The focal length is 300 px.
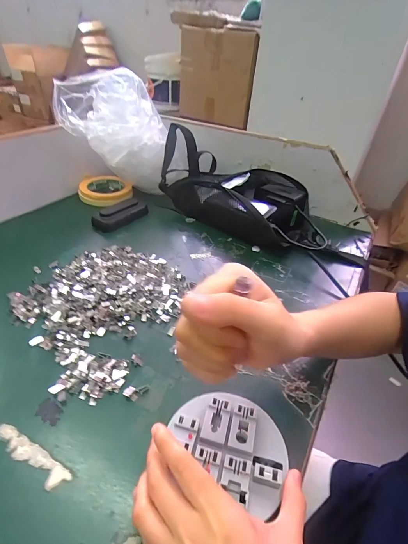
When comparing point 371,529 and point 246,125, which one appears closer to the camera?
point 371,529

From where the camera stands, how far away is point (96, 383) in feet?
0.977

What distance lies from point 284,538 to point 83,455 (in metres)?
0.166

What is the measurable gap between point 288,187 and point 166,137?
256 mm

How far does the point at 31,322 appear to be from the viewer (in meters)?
0.358

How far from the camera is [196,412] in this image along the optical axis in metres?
0.264

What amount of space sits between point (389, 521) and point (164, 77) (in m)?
1.842

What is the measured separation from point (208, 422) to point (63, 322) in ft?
0.671

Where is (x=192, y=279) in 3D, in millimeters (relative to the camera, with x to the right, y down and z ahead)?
(-17, 11, 437)

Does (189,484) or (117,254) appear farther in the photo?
(117,254)

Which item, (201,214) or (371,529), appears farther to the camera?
(201,214)

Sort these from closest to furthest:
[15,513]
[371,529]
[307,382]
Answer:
[15,513]
[371,529]
[307,382]

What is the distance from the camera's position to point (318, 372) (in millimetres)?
326

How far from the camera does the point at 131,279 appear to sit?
15.58 inches

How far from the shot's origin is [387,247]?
1.339 m

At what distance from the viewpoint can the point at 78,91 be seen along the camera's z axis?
551 millimetres

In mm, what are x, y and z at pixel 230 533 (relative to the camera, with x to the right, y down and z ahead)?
(15, 151, 172)

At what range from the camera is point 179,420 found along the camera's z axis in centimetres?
25.7

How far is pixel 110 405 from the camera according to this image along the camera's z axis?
28.6 cm

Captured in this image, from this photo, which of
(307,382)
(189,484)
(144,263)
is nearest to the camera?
(189,484)

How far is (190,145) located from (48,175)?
0.409m

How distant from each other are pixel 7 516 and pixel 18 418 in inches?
2.95

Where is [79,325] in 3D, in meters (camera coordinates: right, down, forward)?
(-0.145, 0.063, 0.349)
